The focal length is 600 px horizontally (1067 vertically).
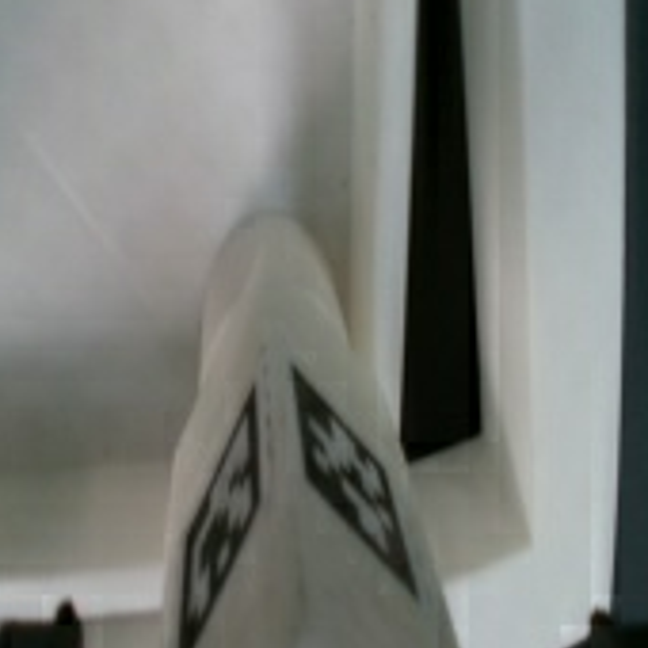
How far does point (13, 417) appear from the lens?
14.1 centimetres

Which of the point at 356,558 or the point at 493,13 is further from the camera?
the point at 493,13

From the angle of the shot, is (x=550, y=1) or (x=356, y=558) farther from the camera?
(x=550, y=1)

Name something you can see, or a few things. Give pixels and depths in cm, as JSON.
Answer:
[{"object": "leg", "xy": [291, 497], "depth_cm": 7.0}, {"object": "tabletop floor", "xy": [89, 192], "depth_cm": 13.3}]

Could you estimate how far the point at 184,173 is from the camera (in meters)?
0.135

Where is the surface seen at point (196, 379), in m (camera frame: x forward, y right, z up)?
(0.146, -0.031, -0.008)

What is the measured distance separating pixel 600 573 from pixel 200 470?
0.329 feet

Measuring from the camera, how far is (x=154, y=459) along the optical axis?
0.149 metres

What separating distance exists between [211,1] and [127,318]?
4.6cm

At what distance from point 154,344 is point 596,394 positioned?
0.327 feet

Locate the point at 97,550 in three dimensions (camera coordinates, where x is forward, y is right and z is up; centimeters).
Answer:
(13.2, -5.1, -2.8)

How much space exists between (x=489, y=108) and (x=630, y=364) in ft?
0.224

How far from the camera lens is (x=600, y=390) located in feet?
0.436

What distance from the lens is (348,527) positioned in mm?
77

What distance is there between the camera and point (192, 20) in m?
0.129

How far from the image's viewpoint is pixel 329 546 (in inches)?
2.75

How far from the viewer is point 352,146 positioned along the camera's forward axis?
0.140 metres

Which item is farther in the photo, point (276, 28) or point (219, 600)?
point (276, 28)
